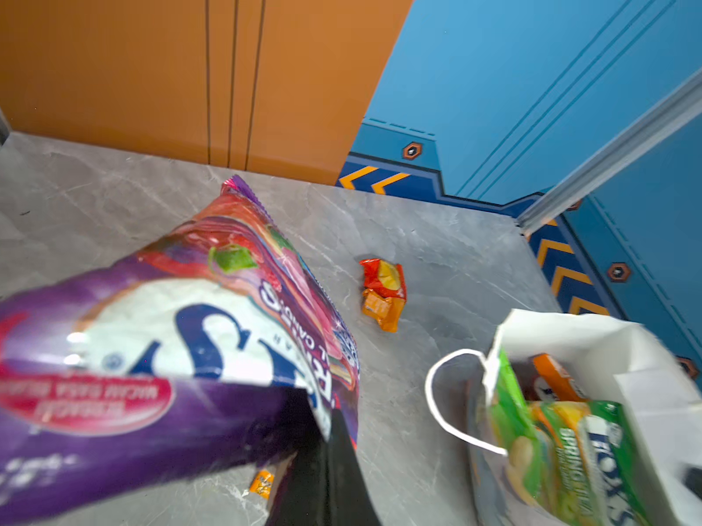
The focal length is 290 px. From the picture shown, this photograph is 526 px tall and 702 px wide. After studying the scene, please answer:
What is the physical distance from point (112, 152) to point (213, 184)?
0.179 meters

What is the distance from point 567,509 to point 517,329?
161 millimetres

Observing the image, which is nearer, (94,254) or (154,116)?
(94,254)

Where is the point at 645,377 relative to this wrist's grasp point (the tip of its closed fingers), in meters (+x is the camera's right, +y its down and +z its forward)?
(0.286, 0.052, 0.212)

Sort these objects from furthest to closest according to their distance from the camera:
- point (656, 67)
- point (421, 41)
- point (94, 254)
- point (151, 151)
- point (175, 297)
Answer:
point (656, 67)
point (151, 151)
point (421, 41)
point (94, 254)
point (175, 297)

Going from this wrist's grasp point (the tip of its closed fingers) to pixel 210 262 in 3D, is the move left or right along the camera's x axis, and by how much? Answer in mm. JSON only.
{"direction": "left", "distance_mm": 31}

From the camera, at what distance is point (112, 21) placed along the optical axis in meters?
0.372

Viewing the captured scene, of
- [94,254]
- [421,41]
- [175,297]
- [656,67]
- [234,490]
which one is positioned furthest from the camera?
[656,67]

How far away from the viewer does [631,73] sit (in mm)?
584

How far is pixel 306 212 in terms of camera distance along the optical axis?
59.7 cm

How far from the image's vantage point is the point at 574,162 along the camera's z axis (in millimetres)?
758

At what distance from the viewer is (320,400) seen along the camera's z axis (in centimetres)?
8.2

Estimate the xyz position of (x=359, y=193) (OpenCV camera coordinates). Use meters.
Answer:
(0.016, -0.152, 0.688)

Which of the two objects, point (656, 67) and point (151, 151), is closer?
point (151, 151)

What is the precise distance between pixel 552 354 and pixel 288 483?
420mm

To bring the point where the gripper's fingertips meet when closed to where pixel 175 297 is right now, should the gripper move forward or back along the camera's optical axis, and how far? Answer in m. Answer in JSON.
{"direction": "back", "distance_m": 0.028}

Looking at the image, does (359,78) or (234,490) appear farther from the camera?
(359,78)

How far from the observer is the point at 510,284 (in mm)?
726

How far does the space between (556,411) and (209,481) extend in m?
0.392

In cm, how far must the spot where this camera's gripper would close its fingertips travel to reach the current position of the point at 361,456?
38.5

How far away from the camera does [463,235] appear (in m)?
0.753

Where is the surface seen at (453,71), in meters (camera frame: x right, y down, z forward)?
(0.175, -0.310, 0.521)

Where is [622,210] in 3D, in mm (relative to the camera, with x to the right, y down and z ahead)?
(608, -112, 720)

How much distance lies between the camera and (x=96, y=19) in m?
0.366

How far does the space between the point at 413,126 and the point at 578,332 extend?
0.433 metres

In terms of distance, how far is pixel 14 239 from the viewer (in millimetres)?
374

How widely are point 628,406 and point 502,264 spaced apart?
47.8 centimetres
